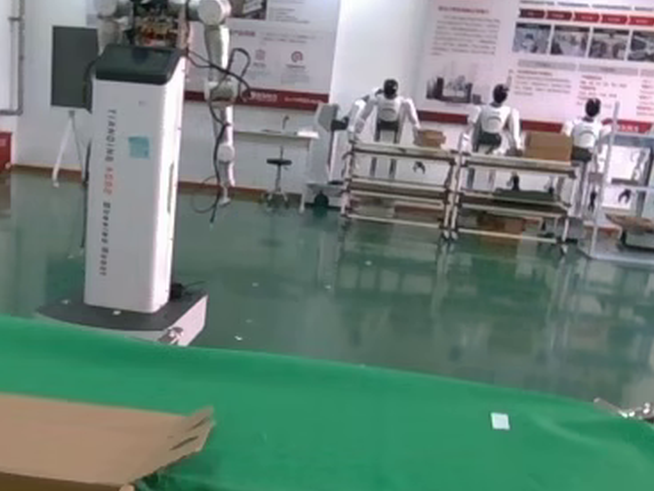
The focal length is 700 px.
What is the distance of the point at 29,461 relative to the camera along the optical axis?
0.449 m

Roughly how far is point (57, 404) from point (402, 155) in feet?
18.727

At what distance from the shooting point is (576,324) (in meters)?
4.080

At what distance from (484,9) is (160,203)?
4832 millimetres

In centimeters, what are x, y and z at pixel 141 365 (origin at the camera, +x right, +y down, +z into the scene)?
(-20.6, 13.3, 74.8)

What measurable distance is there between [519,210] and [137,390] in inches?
226.66

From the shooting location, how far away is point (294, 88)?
6663mm

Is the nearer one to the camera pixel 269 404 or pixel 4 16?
pixel 269 404

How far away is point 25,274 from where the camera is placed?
384.5 cm

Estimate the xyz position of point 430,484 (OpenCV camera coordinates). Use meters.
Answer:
(0.084, 0.195, 0.566)

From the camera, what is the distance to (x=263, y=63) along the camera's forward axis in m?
6.633

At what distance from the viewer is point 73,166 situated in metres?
6.863

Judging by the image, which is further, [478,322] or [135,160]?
[478,322]

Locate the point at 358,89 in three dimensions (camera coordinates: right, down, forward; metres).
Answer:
(0.267, -1.425, 6.658)

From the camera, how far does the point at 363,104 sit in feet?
20.877

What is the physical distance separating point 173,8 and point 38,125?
16.287 feet

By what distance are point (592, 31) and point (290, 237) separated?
127.79 inches

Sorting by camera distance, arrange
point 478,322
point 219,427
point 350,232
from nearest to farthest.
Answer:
1. point 219,427
2. point 478,322
3. point 350,232

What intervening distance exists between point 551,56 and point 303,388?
633.2cm

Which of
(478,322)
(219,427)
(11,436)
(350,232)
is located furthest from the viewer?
(350,232)

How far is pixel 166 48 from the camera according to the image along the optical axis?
251.9 centimetres

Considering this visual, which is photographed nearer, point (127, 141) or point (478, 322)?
point (127, 141)

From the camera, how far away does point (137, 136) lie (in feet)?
8.009
